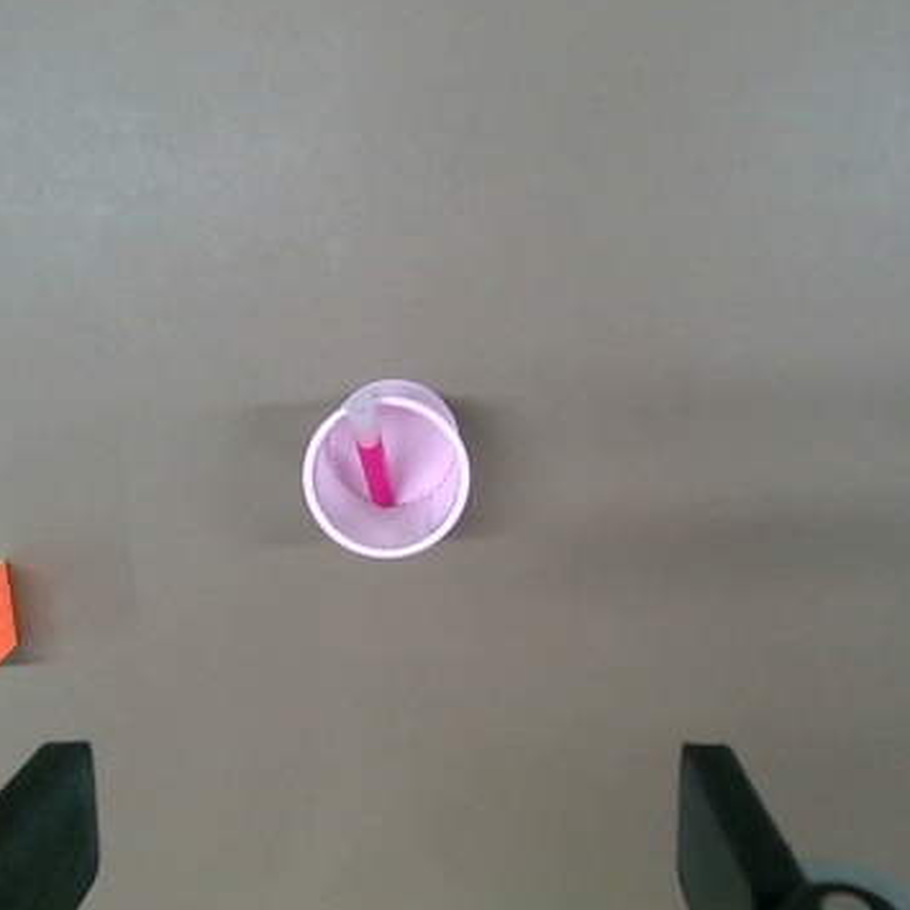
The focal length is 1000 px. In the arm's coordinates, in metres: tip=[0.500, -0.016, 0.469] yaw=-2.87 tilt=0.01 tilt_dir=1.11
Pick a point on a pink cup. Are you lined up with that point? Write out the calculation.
Pink cup: pixel (419, 521)
Going straight down, the gripper lands at: (441, 459)
Error right in the picture ≈ -0.013 m
Error up in the picture ≈ -0.032 m
Picture right, in the arm's axes = (cos(yaw), sin(yaw)) = (cos(-2.87), sin(-2.87)) = (-0.963, -0.268)
Picture up, in the arm's axes = (-sin(yaw), cos(yaw)) = (0.268, -0.963)
Move = error right * picture right + error up * picture up = -0.013 * (-0.963, -0.268) + (-0.032) * (0.268, -0.963) = (0.004, 0.034) m
Target = tip + move = (0.500, -0.016) + (0.004, 0.034) = (0.504, 0.018) m
Length of the move = sqrt(0.004^2 + 0.034^2) = 0.034 m
Lined up (within 0.02 m)? 0.034 >= 0.02, so no
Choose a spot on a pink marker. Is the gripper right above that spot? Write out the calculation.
Pink marker: pixel (360, 408)
Going straight down, the gripper lands at: (441, 459)
Error right in the picture ≈ -0.041 m
Error up in the picture ≈ 0.038 m
Picture right, in the arm's axes = (cos(yaw), sin(yaw)) = (cos(-2.87), sin(-2.87)) = (-0.963, -0.268)
Picture up, in the arm's axes = (-sin(yaw), cos(yaw)) = (0.268, -0.963)
Move = error right * picture right + error up * picture up = -0.041 * (-0.963, -0.268) + 0.038 * (0.268, -0.963) = (0.050, -0.026) m
Target = tip + move = (0.500, -0.016) + (0.050, -0.026) = (0.550, -0.042) m
Length of the move = sqrt(0.050^2 + (-0.026)^2) = 0.056 m
Lined up (within 0.02 m)? 0.056 >= 0.02, so no
